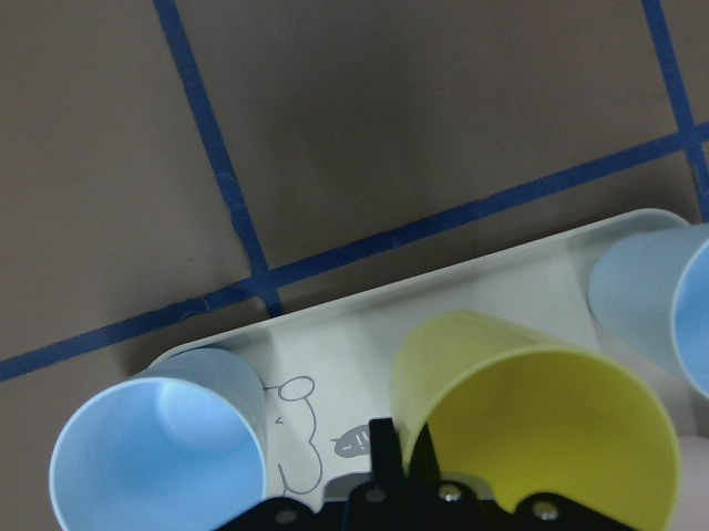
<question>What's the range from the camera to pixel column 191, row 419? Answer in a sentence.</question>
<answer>Measured from the camera, pixel column 191, row 419 is 26.1 cm away.</answer>
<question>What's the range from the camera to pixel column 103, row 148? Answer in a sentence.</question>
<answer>Measured from the camera, pixel column 103, row 148 is 25.2 cm away.</answer>
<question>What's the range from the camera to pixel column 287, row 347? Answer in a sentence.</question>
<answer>Measured from the camera, pixel column 287, row 347 is 26.6 cm away.</answer>
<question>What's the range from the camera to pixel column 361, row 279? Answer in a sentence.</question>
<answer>Measured from the camera, pixel column 361, row 279 is 26.9 cm away.</answer>
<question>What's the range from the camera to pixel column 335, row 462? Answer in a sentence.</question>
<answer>Measured from the camera, pixel column 335, row 462 is 27.3 cm away.</answer>
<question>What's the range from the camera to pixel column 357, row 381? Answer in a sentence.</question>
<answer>Measured from the camera, pixel column 357, row 381 is 27.1 cm away.</answer>
